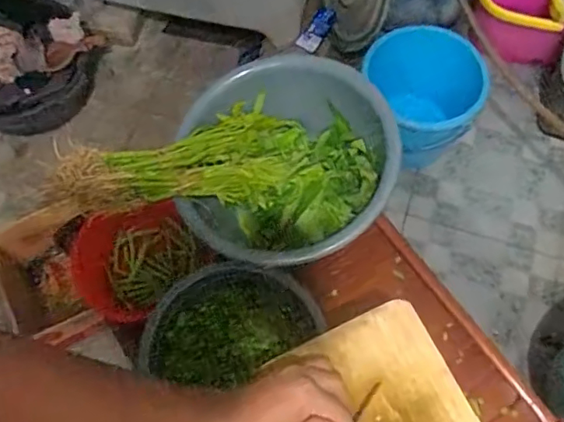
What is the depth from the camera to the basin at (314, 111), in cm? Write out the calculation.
Opposite edges: (179, 136), (399, 136)
Real size parallel to the image plane: about 31.3 cm
Size in pixels = 399 - 179 = 220 px
Focal length: about 560 px
Depth = focal length * real size / size in pixels = 560 * 31.3 / 220 = 79.7 cm
